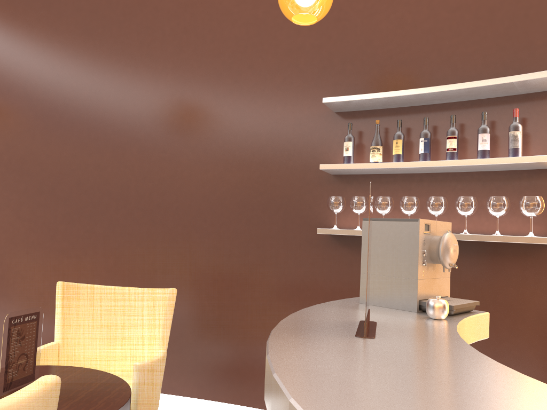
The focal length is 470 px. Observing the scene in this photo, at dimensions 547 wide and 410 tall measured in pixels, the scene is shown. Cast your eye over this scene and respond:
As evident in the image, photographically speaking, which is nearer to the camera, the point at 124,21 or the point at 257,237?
the point at 257,237

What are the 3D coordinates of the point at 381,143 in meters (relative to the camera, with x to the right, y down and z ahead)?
(0.70, -0.40, 3.07)

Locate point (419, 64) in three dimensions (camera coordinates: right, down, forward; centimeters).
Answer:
(96, -92, 311)

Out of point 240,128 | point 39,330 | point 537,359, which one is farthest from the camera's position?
point 240,128

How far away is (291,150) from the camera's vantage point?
3.46 metres

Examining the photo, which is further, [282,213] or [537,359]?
[282,213]

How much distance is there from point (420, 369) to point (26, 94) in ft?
13.2

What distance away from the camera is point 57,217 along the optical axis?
3.86 metres

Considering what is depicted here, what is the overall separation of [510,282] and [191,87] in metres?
2.65

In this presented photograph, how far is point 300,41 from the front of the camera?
351 cm

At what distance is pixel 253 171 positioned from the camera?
356cm

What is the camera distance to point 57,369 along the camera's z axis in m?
2.22

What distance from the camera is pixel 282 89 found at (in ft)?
11.6

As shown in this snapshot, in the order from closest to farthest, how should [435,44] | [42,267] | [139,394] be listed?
[139,394]
[435,44]
[42,267]

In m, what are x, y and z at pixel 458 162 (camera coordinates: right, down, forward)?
(1.05, -0.24, 2.69)

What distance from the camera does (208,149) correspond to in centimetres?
367

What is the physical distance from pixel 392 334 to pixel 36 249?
3.42 m

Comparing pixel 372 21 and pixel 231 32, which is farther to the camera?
pixel 231 32

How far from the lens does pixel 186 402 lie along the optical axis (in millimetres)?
3676

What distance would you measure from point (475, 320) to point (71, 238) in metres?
3.18

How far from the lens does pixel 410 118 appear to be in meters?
3.11

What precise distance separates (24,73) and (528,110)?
3813 millimetres

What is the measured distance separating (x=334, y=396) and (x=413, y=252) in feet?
3.49
